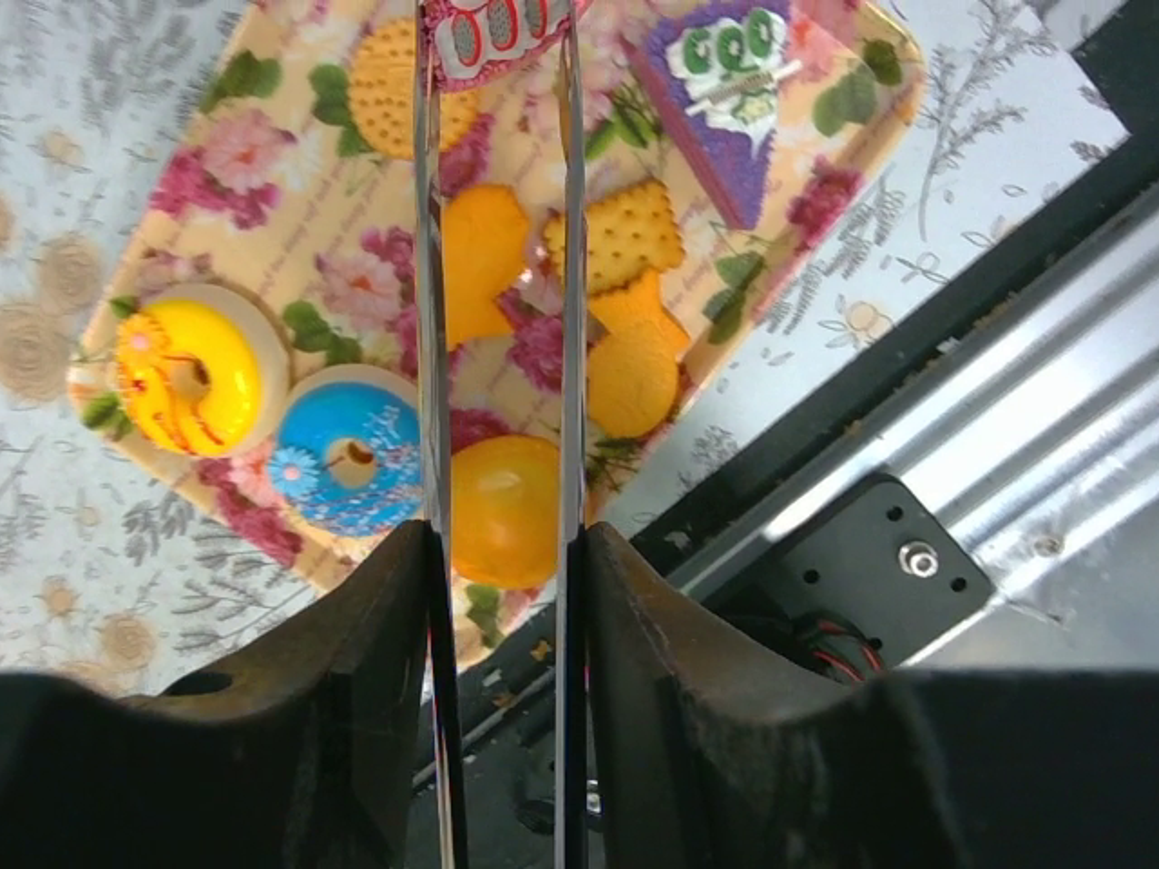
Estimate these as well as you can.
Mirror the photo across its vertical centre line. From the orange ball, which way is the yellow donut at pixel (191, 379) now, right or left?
Right.
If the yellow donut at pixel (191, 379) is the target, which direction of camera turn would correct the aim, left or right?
Left.
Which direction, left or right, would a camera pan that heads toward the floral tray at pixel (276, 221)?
Left.
